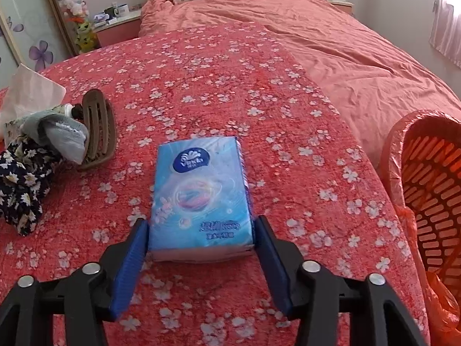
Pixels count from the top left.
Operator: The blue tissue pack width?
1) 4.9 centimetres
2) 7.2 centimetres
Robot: 1) 4.9 centimetres
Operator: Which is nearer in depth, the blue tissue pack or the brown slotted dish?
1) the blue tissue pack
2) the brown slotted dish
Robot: 1) the blue tissue pack
